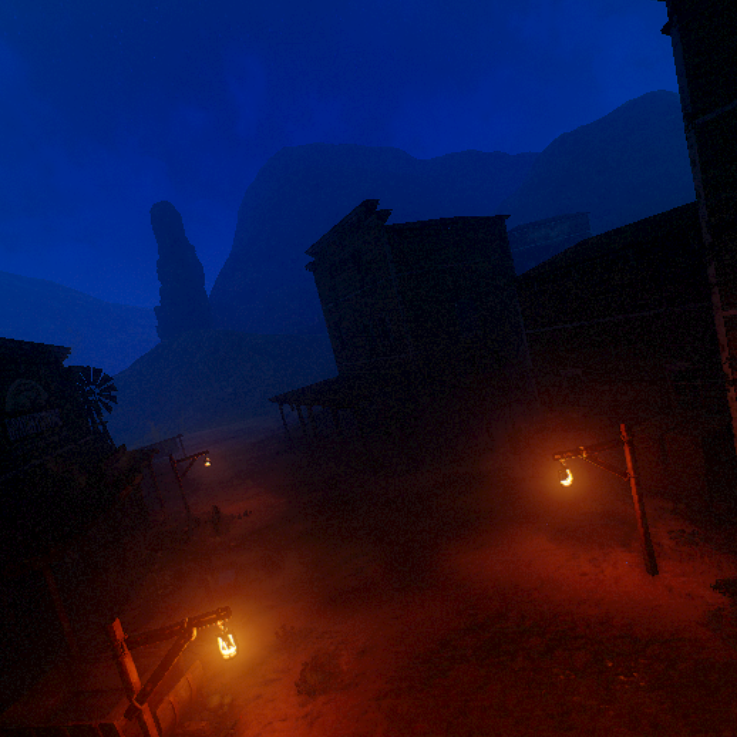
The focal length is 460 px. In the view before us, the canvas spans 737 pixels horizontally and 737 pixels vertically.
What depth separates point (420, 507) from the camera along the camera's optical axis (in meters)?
16.2

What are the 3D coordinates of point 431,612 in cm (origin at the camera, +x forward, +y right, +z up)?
(1007, 145, -557)

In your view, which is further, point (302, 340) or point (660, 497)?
point (302, 340)

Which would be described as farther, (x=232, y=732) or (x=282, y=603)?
(x=282, y=603)

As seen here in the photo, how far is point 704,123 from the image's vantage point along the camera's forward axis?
30.6 feet

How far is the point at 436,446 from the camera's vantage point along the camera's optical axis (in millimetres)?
23384

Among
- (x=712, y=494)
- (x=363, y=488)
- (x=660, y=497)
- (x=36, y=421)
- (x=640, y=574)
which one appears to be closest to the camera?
(x=640, y=574)

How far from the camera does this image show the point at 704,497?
11163 millimetres

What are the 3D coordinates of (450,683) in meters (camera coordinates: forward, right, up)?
(7.92, 1.48, -5.70)

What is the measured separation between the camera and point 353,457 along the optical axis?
2295 cm

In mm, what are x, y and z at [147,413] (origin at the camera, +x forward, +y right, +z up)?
(72340, -34699, -7260)

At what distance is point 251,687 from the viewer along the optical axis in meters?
9.14

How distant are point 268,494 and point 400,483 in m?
7.30

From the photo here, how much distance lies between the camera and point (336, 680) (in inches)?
343

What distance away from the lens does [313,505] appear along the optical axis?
19.3 m

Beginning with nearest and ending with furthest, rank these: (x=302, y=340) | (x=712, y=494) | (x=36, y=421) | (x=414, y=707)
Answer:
(x=414, y=707), (x=712, y=494), (x=36, y=421), (x=302, y=340)

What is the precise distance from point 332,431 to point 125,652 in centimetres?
2343

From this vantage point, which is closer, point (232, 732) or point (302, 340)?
point (232, 732)

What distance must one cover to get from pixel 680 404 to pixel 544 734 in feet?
48.6

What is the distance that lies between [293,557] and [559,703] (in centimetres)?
957

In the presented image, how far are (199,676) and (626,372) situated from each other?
48.5 feet

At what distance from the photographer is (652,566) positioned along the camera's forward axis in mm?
9352

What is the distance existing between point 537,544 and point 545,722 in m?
5.41
